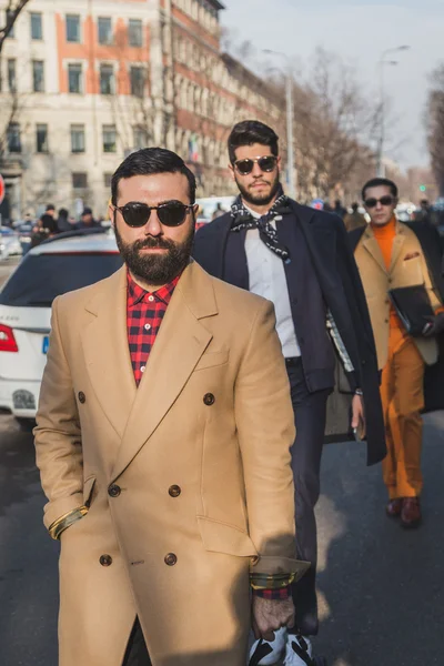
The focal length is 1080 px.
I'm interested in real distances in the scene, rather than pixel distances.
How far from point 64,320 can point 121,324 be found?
7.6 inches

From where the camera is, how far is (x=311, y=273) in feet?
13.8

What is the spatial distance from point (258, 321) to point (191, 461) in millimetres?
389

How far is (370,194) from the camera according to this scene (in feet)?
20.8

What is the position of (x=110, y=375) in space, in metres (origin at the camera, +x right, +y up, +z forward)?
(-0.27, -0.10, 2.59)

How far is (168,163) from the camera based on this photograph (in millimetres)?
2648

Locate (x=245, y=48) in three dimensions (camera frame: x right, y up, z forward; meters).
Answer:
(1.22, 14.50, 55.16)

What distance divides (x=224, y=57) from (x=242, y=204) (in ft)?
217

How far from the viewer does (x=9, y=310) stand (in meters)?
8.33

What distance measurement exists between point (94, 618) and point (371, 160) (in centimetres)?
7375

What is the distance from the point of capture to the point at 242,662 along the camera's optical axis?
8.47 feet

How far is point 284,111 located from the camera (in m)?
65.4

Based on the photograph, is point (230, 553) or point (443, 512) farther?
point (443, 512)

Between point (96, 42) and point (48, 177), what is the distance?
9649 mm

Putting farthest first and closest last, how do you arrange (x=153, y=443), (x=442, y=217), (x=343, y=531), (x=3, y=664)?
(x=442, y=217), (x=343, y=531), (x=3, y=664), (x=153, y=443)

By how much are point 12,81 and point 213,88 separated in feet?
43.2

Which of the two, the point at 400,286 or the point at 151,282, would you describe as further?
the point at 400,286

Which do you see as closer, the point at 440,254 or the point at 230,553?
the point at 230,553

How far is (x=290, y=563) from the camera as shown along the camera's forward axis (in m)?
2.58

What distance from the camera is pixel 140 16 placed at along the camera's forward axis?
72500 millimetres

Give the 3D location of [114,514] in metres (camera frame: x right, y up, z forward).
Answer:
(-0.25, -0.42, 2.53)

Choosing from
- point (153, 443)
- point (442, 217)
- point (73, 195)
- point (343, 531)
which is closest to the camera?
point (153, 443)

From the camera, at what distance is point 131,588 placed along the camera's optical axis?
2523 mm
